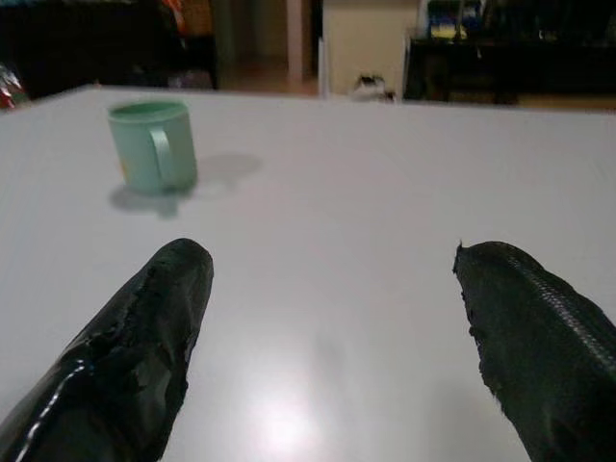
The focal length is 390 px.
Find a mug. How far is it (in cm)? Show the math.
Position in the image: (153, 145)
Endpoints: (117, 153), (193, 141)
Size in the image = sqrt((193 - 117)^2 + (153 - 141)^2) = 77 px
Actual size: about 7.2 cm
Distance from the camera = focal length * actual size / size in the image = 390 * 7.2 / 77 = 36.5 cm
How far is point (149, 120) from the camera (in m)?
0.348
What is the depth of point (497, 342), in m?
0.082
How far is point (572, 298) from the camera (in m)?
0.068
